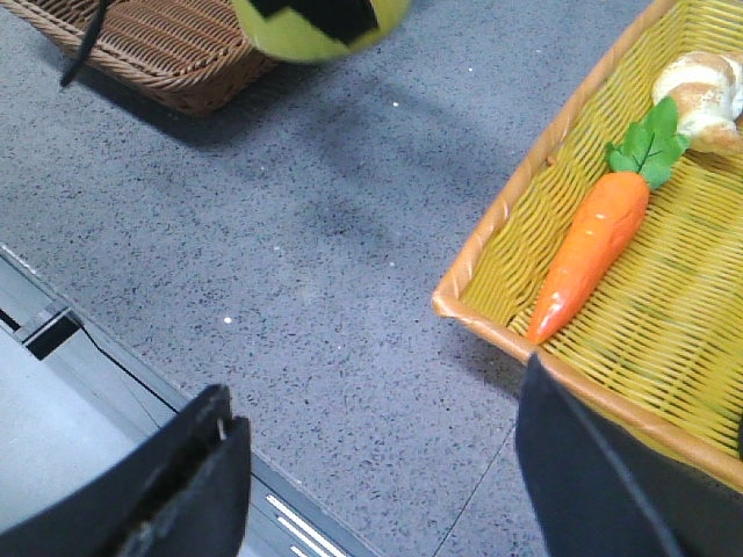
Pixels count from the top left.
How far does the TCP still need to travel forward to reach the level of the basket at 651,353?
Around 20.5 cm

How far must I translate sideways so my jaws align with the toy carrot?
Right by 14.7 cm

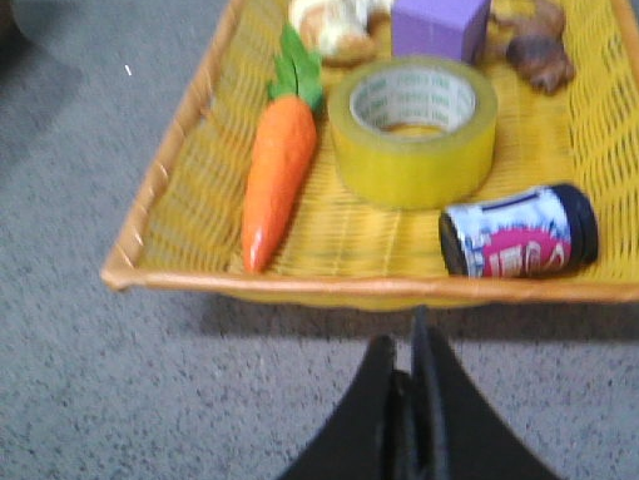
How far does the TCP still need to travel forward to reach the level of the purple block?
Around 37.4 cm

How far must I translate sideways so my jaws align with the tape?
Right by 2.6 cm

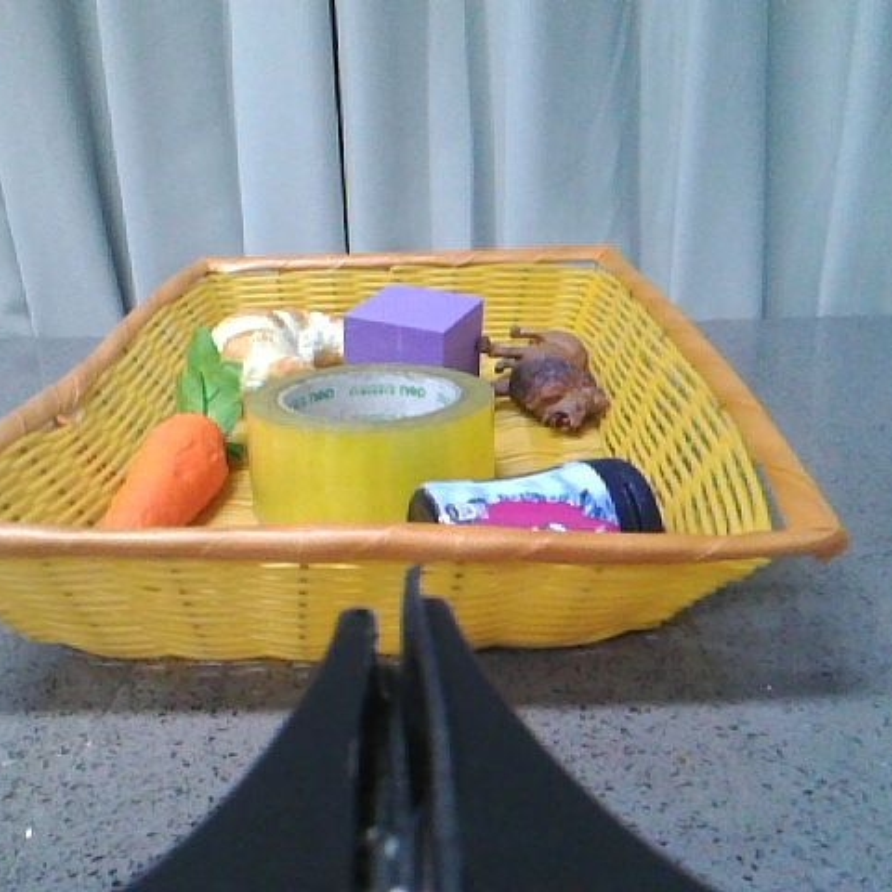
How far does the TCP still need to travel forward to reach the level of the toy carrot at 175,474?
Around 25.7 cm

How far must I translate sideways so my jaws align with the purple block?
Right by 1.2 cm

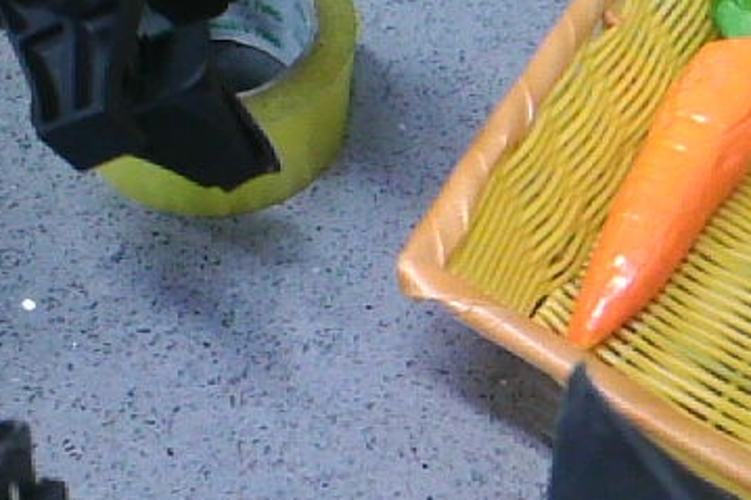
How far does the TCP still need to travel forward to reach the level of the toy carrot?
Around 25.1 cm

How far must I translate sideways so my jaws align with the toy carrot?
Right by 14.7 cm

